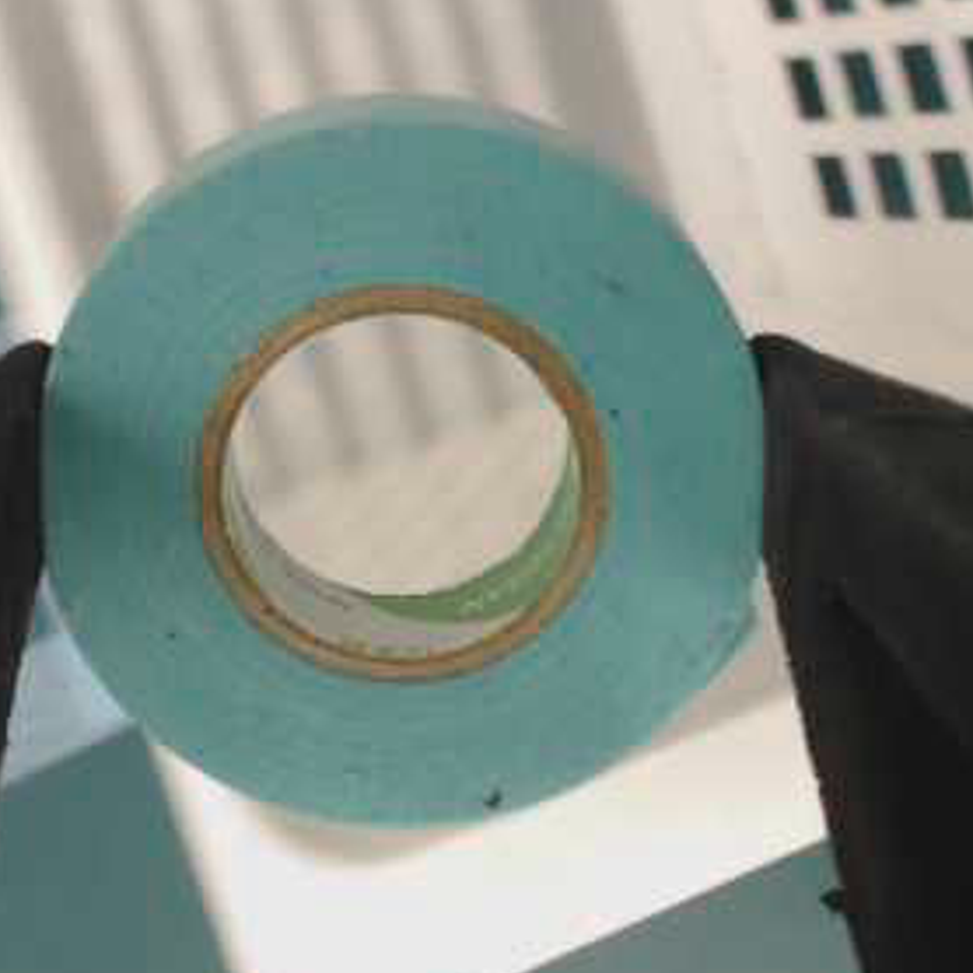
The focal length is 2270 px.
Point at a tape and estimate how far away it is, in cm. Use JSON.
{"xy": [460, 701], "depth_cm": 16.5}
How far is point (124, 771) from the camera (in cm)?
34.7
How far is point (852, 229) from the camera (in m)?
0.351
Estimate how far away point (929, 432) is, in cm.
13.0
